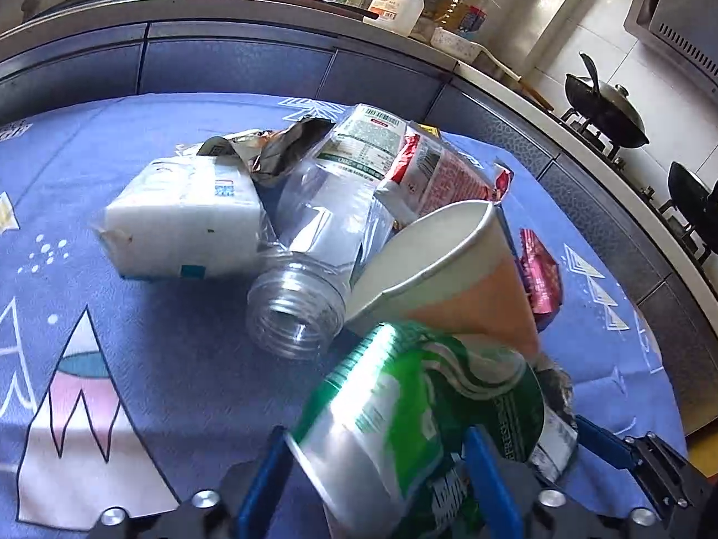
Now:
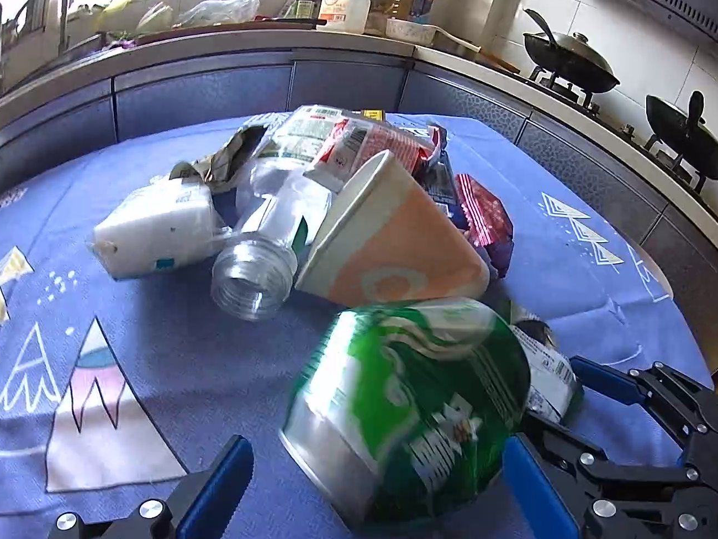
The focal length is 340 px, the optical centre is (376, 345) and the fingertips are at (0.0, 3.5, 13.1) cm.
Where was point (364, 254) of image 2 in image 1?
[437, 310]
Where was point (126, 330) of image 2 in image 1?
[123, 334]
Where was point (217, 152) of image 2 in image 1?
[265, 137]
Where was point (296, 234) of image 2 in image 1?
[354, 264]
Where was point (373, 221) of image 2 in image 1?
[458, 280]
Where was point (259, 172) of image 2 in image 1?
[316, 176]
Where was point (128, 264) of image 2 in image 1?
[144, 262]
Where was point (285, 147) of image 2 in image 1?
[349, 152]
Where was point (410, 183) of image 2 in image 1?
[503, 247]
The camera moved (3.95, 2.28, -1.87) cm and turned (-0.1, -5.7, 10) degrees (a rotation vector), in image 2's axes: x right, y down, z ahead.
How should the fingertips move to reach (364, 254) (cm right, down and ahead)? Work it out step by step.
Same point in image 1: (437, 310)
Lens distortion: small
Without the rotation = (437, 310) rotated by (0.1, 5.7, -10) degrees = (465, 295)
Parallax in x = 465 - 364 = 101 px
Pixels from centre = 465 - 376 = 89 px
Depth = (focal length * move right - pixels from centre * move ahead) / parallax = (340 * 3.95 - 89 * (-1.87)) / 101 = (1343 - (-166.43)) / 101 = 1509.43 / 101 = 14.9 cm
Right of the camera = (x - centre x) * depth / focal length = (364 - 376) * 14.9 / 340 = -0.5 cm
Down from the camera = (y - centre y) * depth / focal length = (254 - 345) * 14.9 / 340 = -4.0 cm
Offset = (right, down, depth) - fingertips = (-0.5, -4.0, 14.9) - (0.0, 3.5, 13.1) = (-0.5, -7.5, 1.8) cm
Would the fingertips close on that exact spot? no
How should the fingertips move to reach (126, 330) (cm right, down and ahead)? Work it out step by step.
Same point in image 1: (123, 334)
Lens distortion: too large to triangulate
Depth: about 15.6 cm
Right of the camera: about -14.3 cm
Down from the camera: about -0.9 cm
Offset = (right, down, depth) - fingertips = (-14.3, -0.9, 15.6) - (0.0, 3.5, 13.1) = (-14.3, -4.4, 2.5) cm
Would the fingertips close on that exact spot? no
